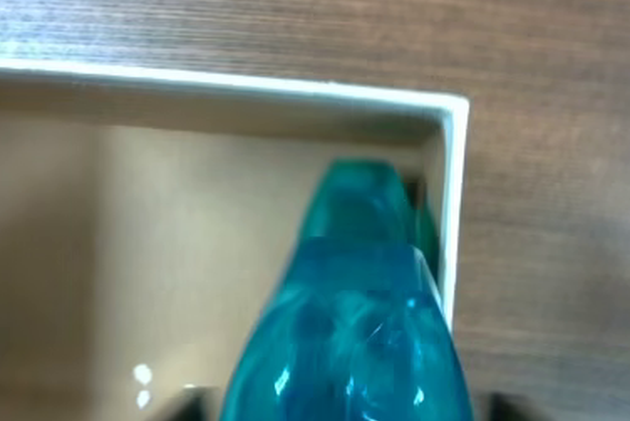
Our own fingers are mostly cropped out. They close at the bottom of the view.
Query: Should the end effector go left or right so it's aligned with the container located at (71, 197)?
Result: Going by the photo, left.
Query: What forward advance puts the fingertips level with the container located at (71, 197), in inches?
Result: 5.4in in the pointing direction.
